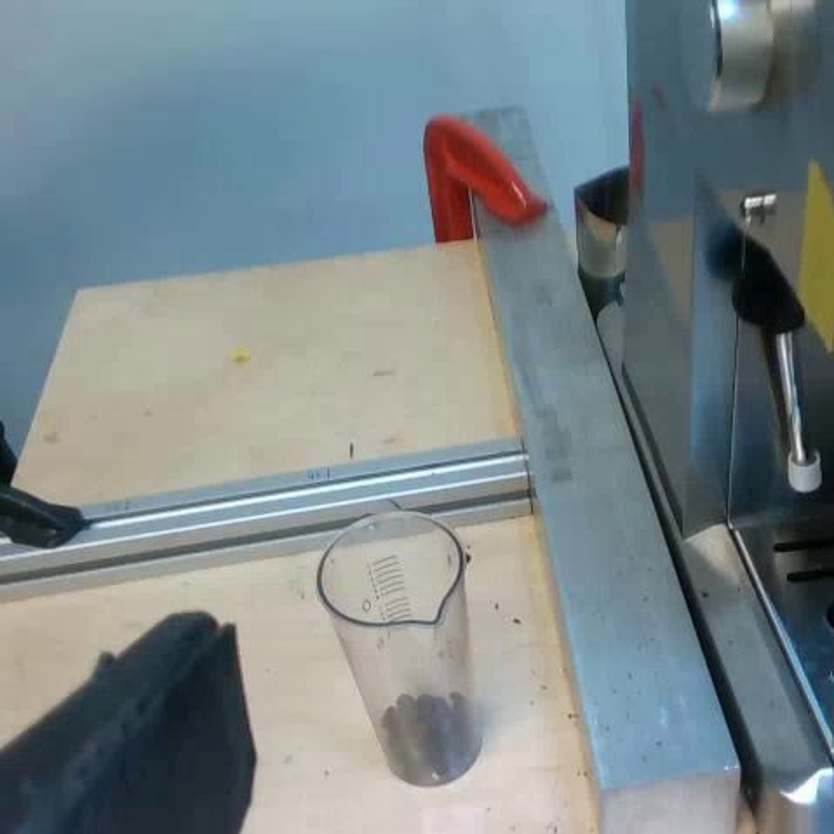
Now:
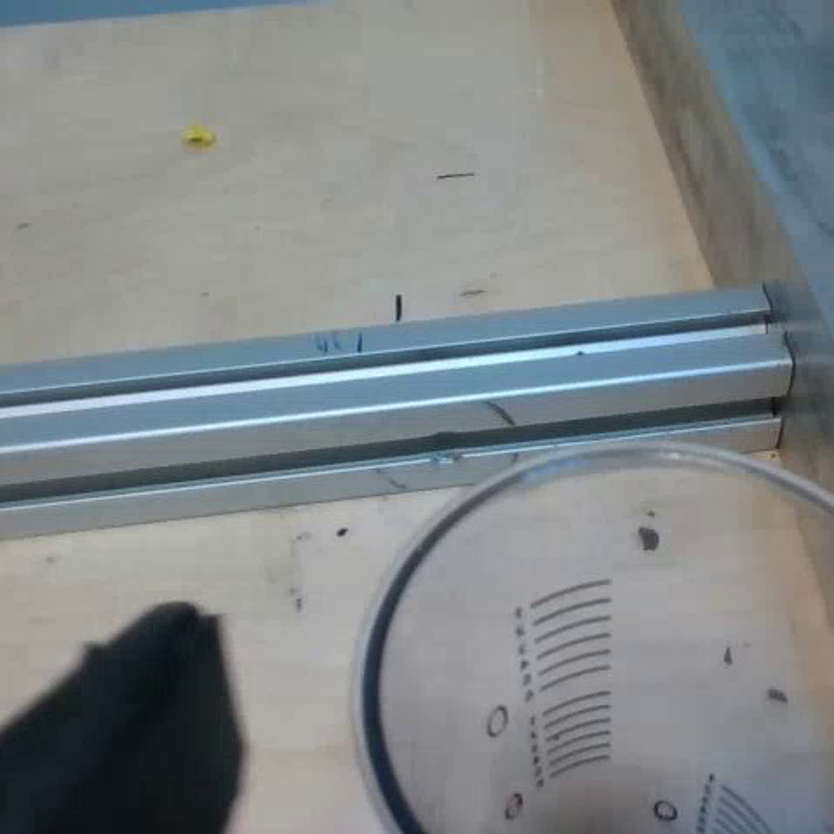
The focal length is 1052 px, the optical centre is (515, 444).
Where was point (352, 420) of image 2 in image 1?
[324, 510]
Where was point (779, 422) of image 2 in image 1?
[528, 501]
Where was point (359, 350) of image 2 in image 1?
[329, 477]
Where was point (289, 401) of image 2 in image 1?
[295, 503]
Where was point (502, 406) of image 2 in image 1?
[395, 500]
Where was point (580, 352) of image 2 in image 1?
[433, 473]
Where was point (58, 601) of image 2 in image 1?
[191, 600]
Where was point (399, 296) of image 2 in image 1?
[352, 444]
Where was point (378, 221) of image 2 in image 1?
[340, 403]
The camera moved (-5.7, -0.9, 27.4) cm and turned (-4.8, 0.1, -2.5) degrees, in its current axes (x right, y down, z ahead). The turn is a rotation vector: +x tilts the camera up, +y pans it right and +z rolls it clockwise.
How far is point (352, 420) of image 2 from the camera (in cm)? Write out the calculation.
Match in image 1: (324, 510)
Lens distortion: small
Corrected for the turn = (324, 510) rotated by (4.8, -0.1, 2.5) degrees = (322, 413)
Parallax in x = 322 - 352 = -30 px
Pixels from centre = 322 - 515 = -193 px
Depth = (focal length * move right - pixels from centre * move ahead) / parallax = (1052 * (-5.7) - (-193) * 27.4) / (-30) = (-5996.4 - (-5288.2)) / (-30) = -708.2 / (-30) = 23.6 cm
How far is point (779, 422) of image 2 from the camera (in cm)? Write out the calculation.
Match in image 1: (528, 501)
Lens distortion: small
Corrected for the turn = (528, 501) rotated by (4.8, -0.1, 2.5) degrees = (526, 413)
Parallax in x = 526 - 779 = -253 px
Pixels from centre = 526 - 515 = 11 px
Depth = (focal length * move right - pixels from centre * move ahead) / parallax = (1052 * (-5.7) - 11 * 27.4) / (-253) = (-5996.4 - 301.4) / (-253) = -6297.8 / (-253) = 24.9 cm
